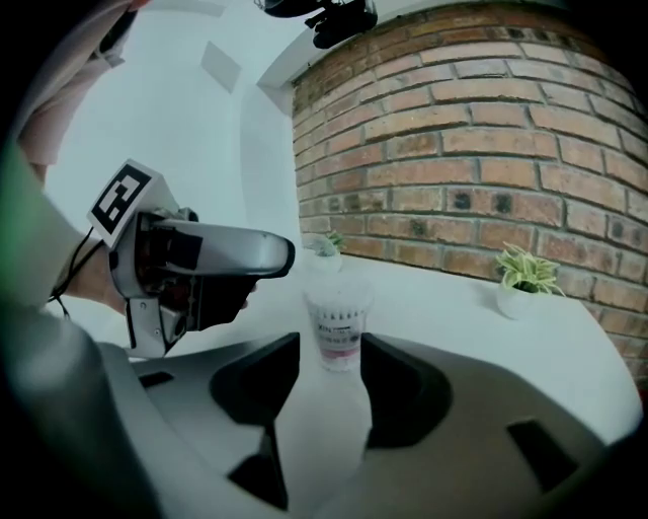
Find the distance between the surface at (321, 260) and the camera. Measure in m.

0.300

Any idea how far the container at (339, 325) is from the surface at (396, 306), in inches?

5.6

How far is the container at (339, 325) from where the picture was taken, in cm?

9.9

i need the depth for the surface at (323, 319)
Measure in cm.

10.2

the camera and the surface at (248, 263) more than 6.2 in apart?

No

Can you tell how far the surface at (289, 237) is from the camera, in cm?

56.2

